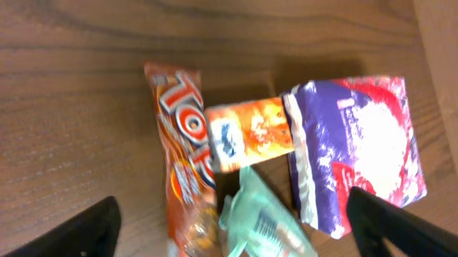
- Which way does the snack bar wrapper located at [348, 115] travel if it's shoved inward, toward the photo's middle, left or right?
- left
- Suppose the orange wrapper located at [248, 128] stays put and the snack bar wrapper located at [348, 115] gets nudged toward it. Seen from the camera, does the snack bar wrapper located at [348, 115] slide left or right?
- left
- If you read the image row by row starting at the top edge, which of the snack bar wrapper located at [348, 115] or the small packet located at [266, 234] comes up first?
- the snack bar wrapper
